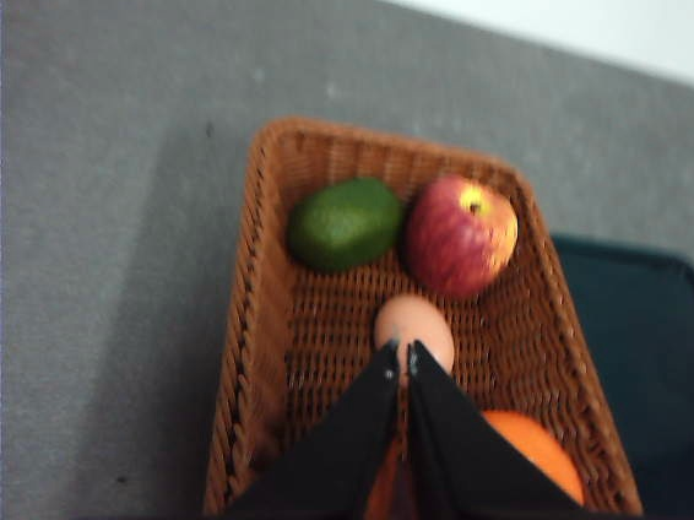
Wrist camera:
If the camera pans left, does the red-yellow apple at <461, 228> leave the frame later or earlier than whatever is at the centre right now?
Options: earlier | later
earlier
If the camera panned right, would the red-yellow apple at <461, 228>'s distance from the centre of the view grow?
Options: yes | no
no
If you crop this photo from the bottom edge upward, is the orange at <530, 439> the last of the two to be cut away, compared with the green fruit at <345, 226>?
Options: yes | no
no
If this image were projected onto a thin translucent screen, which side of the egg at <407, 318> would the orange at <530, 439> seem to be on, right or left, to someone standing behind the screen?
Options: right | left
left
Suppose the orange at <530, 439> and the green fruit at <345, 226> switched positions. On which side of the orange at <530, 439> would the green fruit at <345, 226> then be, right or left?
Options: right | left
right
